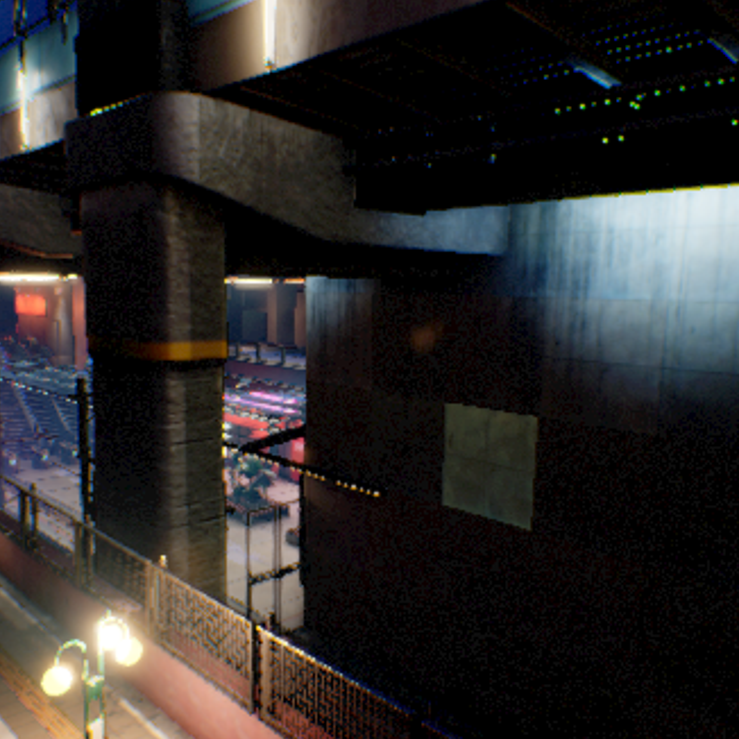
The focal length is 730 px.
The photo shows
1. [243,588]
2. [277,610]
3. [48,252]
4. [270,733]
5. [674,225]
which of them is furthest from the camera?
[243,588]

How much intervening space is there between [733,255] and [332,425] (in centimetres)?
1321

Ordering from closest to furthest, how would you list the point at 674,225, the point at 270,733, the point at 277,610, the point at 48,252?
the point at 270,733
the point at 674,225
the point at 48,252
the point at 277,610

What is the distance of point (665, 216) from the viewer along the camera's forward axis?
1595 cm

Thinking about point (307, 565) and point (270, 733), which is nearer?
point (270, 733)

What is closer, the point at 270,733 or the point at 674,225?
the point at 270,733

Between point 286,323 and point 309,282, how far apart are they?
55825mm

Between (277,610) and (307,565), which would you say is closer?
(307,565)

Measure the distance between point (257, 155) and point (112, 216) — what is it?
9.82 feet

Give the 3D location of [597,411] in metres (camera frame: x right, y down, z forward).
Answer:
(5.39, 1.04, 17.30)

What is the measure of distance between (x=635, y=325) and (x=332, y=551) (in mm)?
13017

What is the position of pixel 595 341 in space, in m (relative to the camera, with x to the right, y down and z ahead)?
(5.29, -0.62, 17.24)

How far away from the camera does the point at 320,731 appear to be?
8.26 m

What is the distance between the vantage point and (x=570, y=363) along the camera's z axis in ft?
58.2

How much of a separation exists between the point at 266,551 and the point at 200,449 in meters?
20.8

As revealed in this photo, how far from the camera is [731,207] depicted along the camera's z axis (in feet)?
49.2

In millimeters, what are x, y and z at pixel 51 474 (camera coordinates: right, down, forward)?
(-20392, 6850, 45663)

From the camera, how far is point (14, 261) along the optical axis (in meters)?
24.8

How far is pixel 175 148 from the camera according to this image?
12.2 meters

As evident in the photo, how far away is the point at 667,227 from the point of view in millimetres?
15929

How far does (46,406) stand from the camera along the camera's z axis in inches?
2193

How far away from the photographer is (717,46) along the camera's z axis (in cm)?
921

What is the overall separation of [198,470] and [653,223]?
1101cm
